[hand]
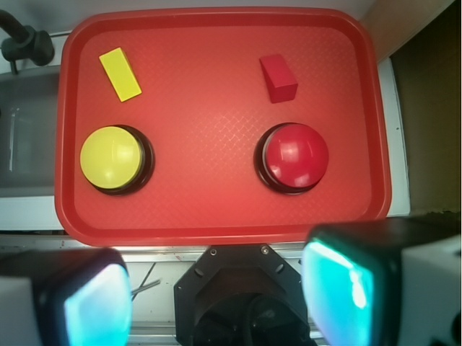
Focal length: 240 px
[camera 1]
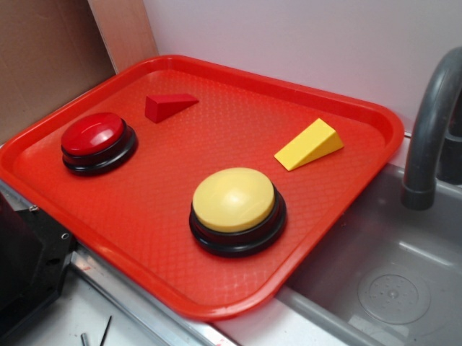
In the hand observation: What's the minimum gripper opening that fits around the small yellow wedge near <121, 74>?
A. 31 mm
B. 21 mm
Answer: A.
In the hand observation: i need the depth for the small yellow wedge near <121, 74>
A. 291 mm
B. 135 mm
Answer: A.
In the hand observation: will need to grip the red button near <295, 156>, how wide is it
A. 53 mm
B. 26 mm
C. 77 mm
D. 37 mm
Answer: C.
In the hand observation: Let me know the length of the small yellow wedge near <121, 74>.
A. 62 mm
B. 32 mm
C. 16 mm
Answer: A.
